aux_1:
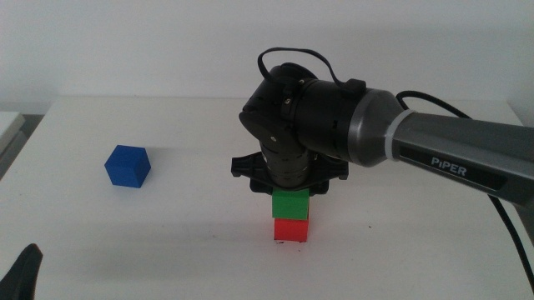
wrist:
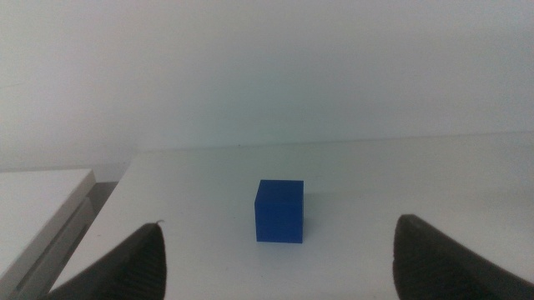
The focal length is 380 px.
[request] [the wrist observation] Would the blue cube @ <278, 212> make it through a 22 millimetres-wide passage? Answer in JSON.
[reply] {"estimate": false}
